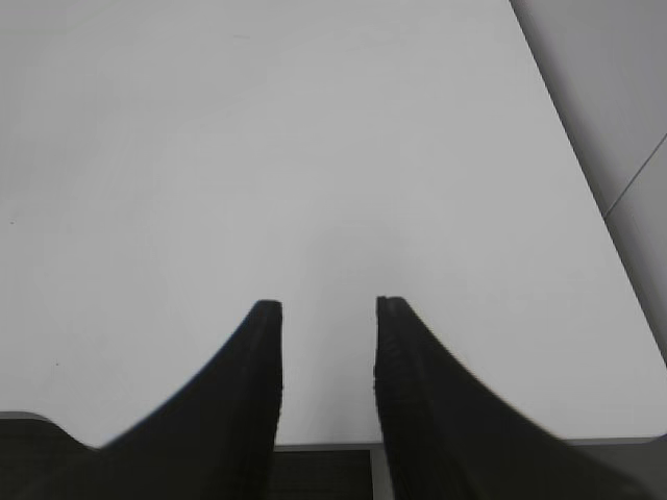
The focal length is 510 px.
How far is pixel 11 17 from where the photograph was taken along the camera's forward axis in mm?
573

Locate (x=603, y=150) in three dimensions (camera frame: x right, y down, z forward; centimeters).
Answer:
(26.2, -7.9, 50.3)

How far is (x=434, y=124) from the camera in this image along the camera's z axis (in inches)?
20.06

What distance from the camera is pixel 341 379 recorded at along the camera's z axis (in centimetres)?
35.5

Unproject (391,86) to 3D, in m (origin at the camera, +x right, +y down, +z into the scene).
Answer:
(0.058, -0.152, 0.540)

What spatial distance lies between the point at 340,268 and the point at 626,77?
321 millimetres

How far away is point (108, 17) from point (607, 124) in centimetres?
54.3

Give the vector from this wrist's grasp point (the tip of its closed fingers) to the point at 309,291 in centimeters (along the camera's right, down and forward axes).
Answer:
(-2.0, 2.1, 27.3)

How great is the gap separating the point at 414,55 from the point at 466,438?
0.557 meters

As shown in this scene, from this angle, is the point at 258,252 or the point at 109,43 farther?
the point at 109,43

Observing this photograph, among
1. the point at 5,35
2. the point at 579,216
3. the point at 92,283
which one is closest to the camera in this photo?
the point at 92,283

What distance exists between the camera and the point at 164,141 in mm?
477

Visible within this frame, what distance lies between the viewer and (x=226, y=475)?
0.061 metres

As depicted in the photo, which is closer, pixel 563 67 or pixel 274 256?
pixel 274 256

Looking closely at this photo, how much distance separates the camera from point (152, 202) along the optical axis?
1.428ft

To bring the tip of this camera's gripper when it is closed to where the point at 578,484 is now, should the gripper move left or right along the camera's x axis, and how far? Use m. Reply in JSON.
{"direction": "right", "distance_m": 0.028}

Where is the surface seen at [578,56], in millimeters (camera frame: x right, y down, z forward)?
(258, -185, 548)

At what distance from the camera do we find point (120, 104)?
50.1 cm

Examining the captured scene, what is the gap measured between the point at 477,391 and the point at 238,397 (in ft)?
0.122

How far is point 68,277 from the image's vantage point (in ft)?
1.280

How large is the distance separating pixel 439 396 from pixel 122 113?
49.1 cm

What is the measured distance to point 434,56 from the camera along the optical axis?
22.57 inches

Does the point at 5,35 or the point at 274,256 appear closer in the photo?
the point at 274,256

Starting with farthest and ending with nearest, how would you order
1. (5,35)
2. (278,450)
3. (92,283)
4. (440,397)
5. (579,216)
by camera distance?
(5,35)
(579,216)
(92,283)
(278,450)
(440,397)

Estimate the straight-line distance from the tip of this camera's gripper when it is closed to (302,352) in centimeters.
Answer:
25.2

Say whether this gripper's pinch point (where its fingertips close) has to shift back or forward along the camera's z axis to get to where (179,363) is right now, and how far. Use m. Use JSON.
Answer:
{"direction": "forward", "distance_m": 0.235}

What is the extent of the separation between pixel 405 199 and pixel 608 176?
20.7cm
